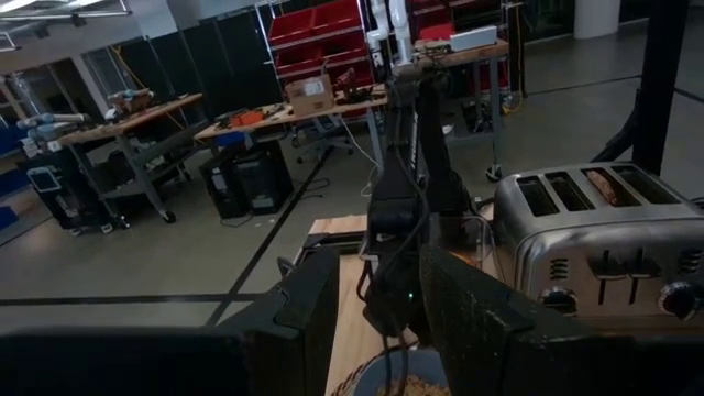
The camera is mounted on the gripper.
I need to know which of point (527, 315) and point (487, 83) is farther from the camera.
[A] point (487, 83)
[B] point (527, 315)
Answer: [A] point (487, 83)
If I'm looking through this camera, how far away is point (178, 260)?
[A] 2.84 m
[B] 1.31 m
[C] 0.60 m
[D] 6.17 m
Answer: [A] 2.84 m
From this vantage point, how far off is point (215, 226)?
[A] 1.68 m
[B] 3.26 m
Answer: [B] 3.26 m
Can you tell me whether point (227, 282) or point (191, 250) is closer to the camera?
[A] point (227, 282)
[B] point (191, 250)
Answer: [A] point (227, 282)
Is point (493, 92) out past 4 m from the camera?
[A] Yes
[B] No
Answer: [B] No
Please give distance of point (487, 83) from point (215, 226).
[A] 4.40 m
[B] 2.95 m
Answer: [B] 2.95 m
